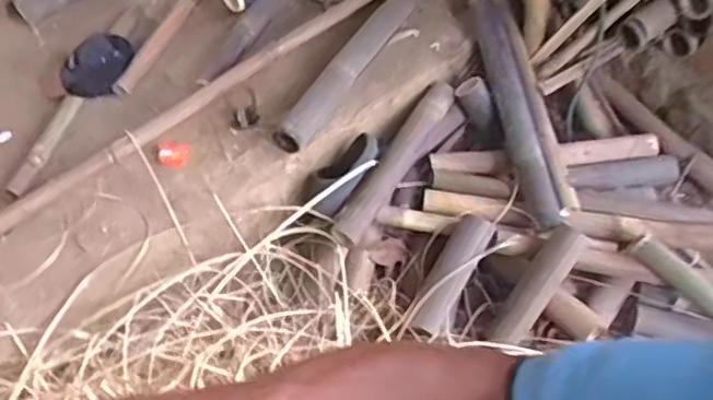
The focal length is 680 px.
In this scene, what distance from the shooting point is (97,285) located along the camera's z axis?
142.8 cm

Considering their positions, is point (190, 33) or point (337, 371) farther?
point (190, 33)

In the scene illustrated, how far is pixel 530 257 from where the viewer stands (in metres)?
1.58

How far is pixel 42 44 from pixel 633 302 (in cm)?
162.5

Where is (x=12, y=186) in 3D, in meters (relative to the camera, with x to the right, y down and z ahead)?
(-0.747, -0.030, 1.477)

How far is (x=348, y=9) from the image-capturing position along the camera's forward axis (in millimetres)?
1847

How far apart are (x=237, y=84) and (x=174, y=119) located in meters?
0.17

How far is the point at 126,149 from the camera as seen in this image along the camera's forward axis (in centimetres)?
152.2

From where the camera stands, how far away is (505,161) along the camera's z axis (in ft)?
5.72

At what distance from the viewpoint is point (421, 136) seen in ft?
5.70

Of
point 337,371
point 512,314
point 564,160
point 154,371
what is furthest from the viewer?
point 564,160

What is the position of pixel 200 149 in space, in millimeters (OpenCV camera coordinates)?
(-371, -121, 1618)

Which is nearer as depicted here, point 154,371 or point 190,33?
point 154,371

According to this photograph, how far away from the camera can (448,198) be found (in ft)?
5.45

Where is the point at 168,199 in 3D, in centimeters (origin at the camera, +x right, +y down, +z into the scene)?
(-40.9, -0.1, 148.4)

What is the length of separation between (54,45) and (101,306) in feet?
2.56

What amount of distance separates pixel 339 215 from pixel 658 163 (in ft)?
2.81

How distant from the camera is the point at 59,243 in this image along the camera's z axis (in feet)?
4.78

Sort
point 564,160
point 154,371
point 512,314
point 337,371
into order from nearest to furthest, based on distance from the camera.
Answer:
point 337,371 < point 154,371 < point 512,314 < point 564,160

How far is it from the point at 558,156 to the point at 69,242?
1177 mm

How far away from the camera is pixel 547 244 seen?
1.59 meters

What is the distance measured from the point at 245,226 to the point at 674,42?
1187mm
